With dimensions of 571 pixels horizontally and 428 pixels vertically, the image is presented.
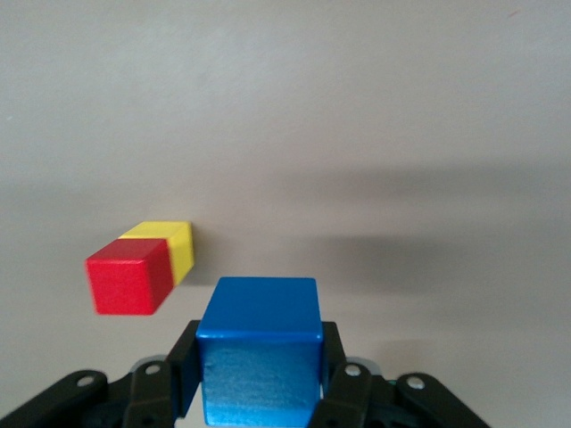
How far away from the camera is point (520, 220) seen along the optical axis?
0.328 metres

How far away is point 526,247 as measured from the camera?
1.098 feet

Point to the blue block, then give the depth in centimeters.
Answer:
(258, 352), 13.5 centimeters

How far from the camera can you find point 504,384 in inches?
15.05

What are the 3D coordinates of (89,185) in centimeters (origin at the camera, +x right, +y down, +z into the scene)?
(-20.1, -3.1, 34.7)

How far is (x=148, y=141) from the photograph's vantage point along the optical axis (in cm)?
33.0

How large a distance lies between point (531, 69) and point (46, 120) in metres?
0.442

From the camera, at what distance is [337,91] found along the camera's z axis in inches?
12.02

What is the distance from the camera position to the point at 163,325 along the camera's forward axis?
15.39 inches

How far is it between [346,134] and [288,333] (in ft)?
0.735

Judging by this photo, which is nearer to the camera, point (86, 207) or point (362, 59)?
point (362, 59)

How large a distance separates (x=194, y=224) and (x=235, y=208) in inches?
1.84

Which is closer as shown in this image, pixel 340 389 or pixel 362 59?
pixel 340 389

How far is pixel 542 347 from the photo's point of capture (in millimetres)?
365

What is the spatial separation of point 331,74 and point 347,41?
2.9 centimetres

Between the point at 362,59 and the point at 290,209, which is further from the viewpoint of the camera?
the point at 290,209

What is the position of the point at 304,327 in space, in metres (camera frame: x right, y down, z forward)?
(0.007, 0.045, 0.138)

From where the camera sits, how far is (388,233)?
1.118 ft
